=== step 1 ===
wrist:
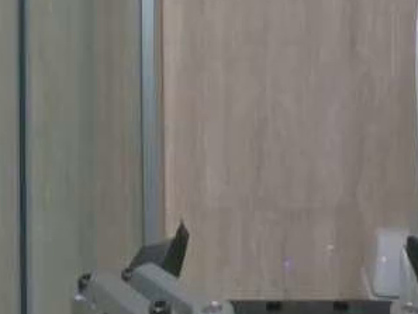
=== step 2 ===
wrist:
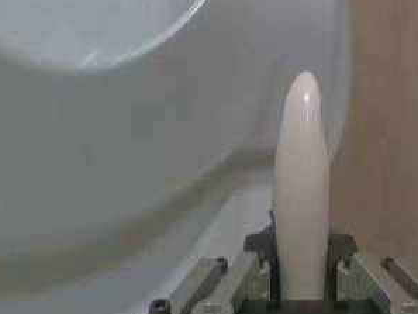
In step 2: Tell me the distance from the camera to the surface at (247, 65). 278 millimetres.
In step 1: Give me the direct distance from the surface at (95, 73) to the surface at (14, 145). 209 millimetres.
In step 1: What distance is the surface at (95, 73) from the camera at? 703 millimetres.
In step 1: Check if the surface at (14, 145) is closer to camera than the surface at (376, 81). Yes.
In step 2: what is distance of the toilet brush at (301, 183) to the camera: 173 millimetres.
